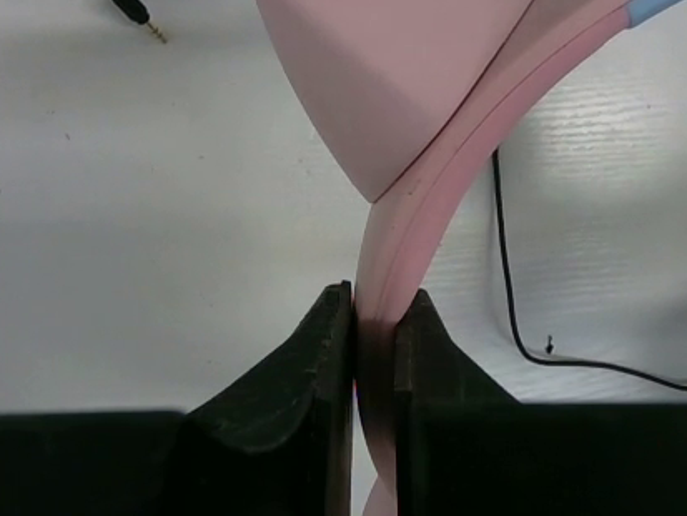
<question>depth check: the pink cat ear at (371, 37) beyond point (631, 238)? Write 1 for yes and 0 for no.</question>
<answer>0</answer>
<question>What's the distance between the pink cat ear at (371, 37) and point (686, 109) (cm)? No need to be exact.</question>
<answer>roughly 25 centimeters</answer>
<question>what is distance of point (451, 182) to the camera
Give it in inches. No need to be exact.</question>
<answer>That's 4 inches.</answer>
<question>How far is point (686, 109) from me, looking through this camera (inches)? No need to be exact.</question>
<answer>I'd estimate 12 inches.</answer>
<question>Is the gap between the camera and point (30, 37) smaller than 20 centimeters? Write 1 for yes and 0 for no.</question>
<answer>0</answer>
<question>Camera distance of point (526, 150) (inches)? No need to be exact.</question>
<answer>11 inches or so.</answer>
